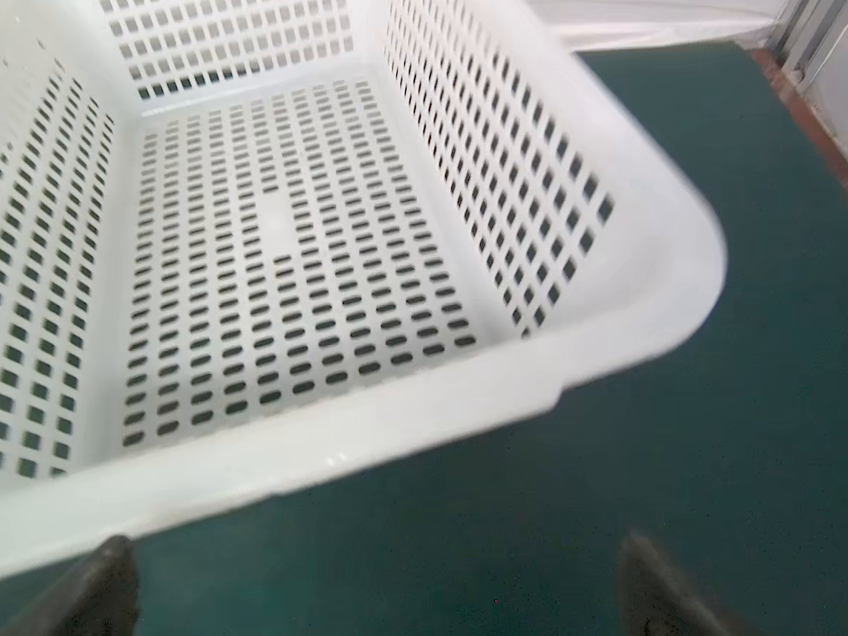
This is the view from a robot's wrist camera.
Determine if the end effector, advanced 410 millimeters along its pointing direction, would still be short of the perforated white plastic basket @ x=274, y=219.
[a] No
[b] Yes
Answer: a
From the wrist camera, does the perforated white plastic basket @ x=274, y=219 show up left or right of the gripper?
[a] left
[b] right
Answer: a
